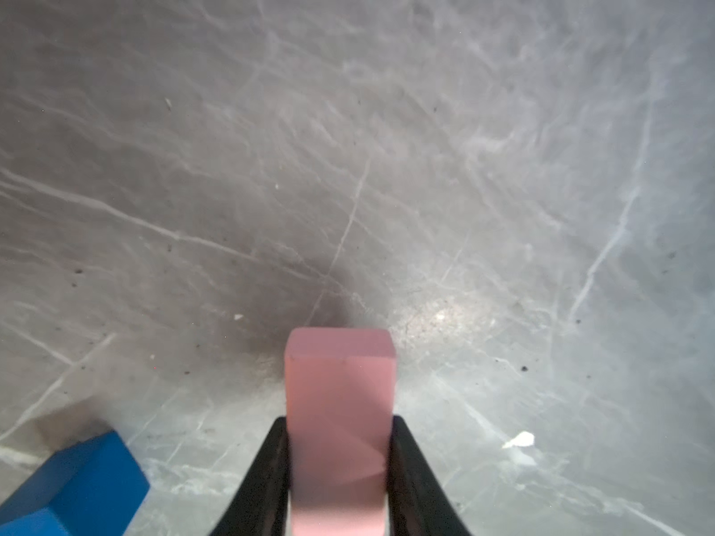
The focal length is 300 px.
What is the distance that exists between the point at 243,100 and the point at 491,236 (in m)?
0.095

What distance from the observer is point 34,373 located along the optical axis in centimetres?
10.7

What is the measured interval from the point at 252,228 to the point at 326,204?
0.027 metres

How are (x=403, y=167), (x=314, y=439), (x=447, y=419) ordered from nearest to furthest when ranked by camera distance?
(x=314, y=439) → (x=403, y=167) → (x=447, y=419)

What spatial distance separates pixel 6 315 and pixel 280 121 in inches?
4.67

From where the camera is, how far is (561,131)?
106 mm

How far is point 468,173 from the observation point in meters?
0.106

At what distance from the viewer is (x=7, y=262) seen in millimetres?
97

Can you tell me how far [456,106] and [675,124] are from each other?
7.7 centimetres

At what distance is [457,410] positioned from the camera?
12.8cm

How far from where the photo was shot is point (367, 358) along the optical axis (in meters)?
0.079

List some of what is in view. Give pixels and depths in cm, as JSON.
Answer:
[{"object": "dark-blue cube", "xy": [73, 483], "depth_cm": 9.6}, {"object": "pink bar", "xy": [339, 385], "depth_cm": 8.0}]

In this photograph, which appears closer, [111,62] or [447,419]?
[111,62]

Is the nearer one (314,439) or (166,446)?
(314,439)

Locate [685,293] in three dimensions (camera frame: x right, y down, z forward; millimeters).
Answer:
(127, 9, 125)

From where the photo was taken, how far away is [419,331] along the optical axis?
118 millimetres

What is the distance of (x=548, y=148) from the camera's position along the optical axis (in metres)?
0.107

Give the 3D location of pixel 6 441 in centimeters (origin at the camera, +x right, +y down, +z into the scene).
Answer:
(-14.0, 6.5, 11.2)
